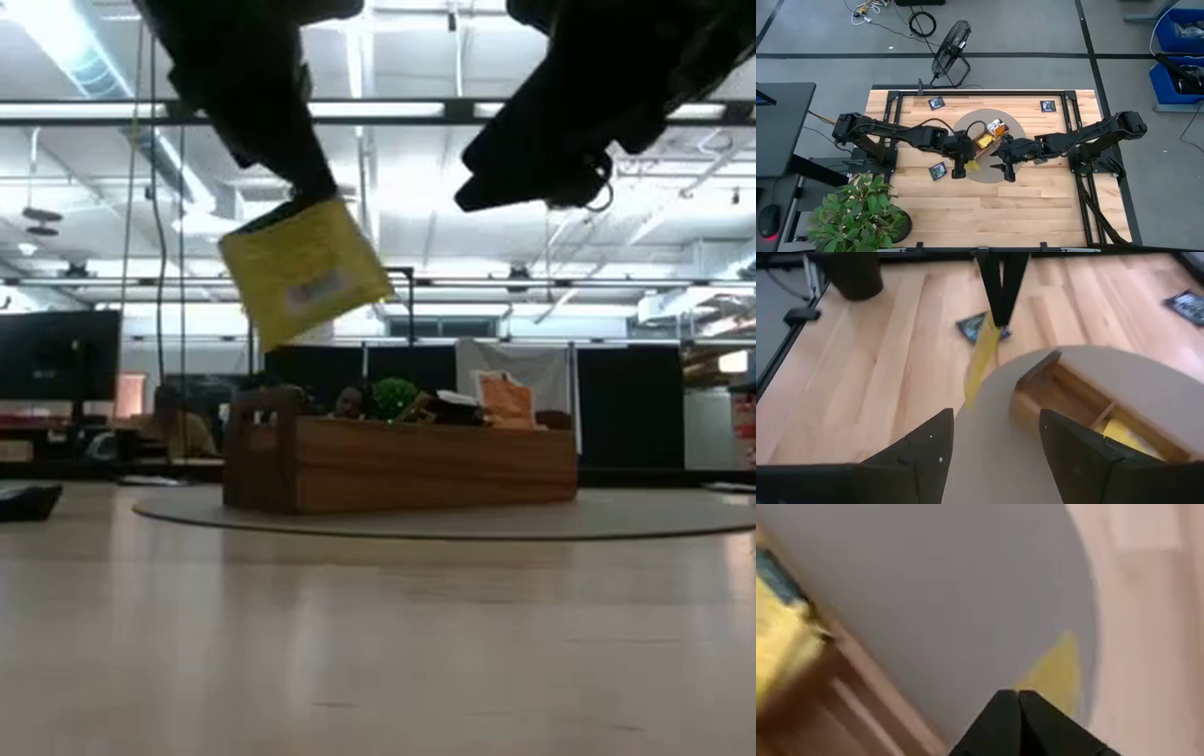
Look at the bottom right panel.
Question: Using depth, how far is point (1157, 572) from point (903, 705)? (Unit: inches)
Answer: 6.9 in

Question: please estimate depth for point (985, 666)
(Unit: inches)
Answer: 10.6 in

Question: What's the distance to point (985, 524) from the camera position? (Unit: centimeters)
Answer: 29.2 cm

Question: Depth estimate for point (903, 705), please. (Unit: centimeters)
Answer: 21.7 cm

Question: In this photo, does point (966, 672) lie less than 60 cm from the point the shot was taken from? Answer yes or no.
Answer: yes

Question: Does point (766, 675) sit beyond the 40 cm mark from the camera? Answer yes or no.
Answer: no

